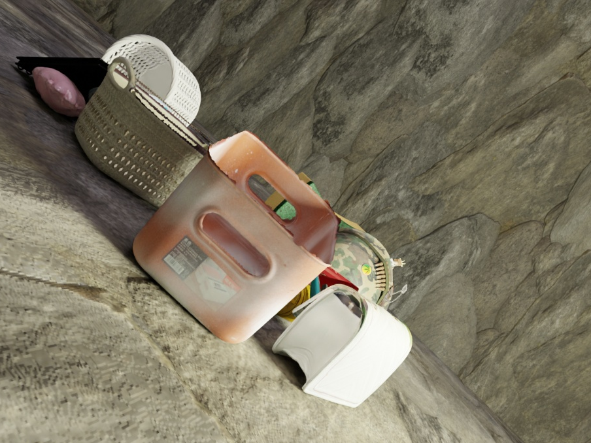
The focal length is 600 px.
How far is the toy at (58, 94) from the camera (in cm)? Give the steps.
Edges: (33, 69), (79, 115)
Actual size ~ 9.9 cm
Size in the image = sqrt((79 - 33)**2 + (115 - 69)**2) = 65 px
Distance from the camera = focal length * actual size / size in the image = 600 * 9.9 / 65 = 91.4 cm
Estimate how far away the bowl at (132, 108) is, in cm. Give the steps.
Edges: (79, 118), (182, 127)
Actual size ~ 18.0 cm
Size in the image = sqrt((182 - 79)**2 + (127 - 118)**2) = 103 px
Distance from the camera = focal length * actual size / size in the image = 600 * 18.0 / 103 = 104.9 cm
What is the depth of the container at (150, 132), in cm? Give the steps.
Edges: (91, 96), (185, 176)
Actual size ~ 19.2 cm
Size in the image = sqrt((185 - 91)**2 + (176 - 96)**2) = 123 px
Distance from the camera = focal length * actual size / size in the image = 600 * 19.2 / 123 = 93.7 cm
